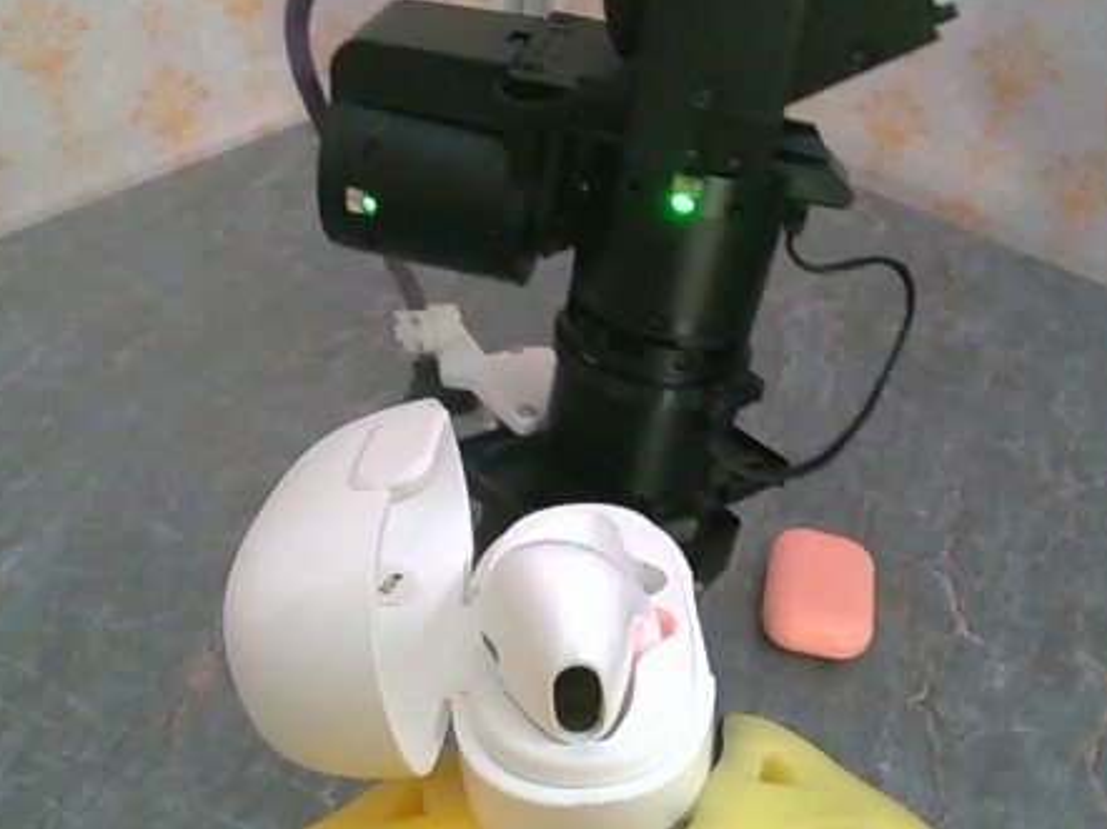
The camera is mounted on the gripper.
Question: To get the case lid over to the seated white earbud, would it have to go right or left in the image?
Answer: Right.

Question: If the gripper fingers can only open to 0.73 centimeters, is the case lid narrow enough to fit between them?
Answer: Nope.

